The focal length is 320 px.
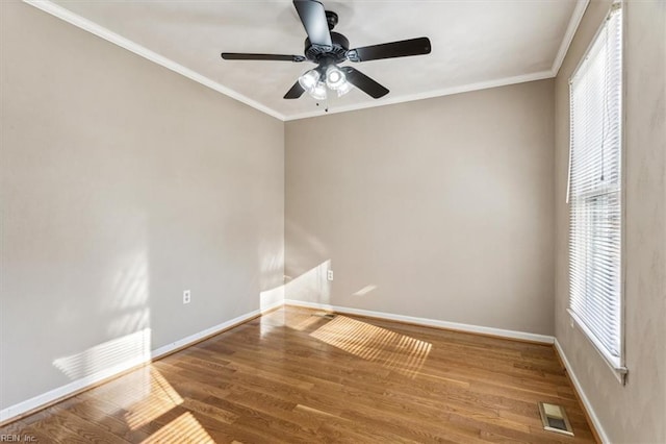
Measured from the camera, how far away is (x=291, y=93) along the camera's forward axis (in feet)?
8.46

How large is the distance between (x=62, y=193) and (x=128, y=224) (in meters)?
0.49

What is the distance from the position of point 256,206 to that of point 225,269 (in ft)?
2.82

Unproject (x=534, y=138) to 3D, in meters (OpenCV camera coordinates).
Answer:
(1.93, -0.80, 3.06)

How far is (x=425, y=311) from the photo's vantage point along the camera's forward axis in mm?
3580

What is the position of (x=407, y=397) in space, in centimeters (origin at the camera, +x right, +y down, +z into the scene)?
(51, 121, 219)

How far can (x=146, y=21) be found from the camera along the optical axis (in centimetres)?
226

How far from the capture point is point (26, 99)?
1.99 meters

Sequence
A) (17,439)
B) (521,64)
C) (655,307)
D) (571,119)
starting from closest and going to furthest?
(655,307) → (17,439) → (571,119) → (521,64)

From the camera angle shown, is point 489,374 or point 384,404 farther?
point 489,374

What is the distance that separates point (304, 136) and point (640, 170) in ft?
11.5

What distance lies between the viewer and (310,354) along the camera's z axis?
285cm

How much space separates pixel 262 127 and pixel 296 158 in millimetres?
597

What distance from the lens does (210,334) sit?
10.9 ft

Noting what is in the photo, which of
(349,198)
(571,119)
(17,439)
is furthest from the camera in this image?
(349,198)

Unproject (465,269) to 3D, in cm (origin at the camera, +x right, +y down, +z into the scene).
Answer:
(140, 50, 338)

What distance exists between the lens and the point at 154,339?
9.14ft

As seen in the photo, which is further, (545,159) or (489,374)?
(545,159)

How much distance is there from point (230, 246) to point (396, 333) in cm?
204

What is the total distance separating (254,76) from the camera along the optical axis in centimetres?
311

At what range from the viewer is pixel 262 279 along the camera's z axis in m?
4.04

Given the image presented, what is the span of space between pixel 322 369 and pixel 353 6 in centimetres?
265

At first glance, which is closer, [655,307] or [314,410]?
[655,307]
